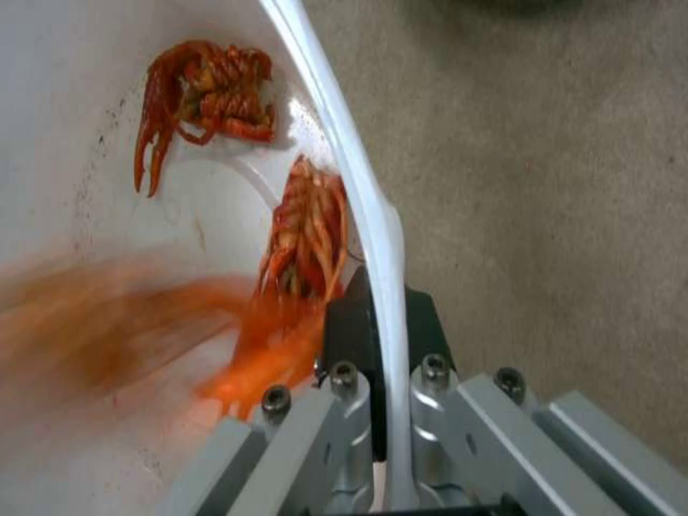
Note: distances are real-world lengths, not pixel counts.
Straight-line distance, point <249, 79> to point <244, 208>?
2.0 inches.
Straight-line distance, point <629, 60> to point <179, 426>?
28.5 inches.
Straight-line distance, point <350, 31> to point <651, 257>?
24.9 inches.
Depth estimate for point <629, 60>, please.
21.8 inches.
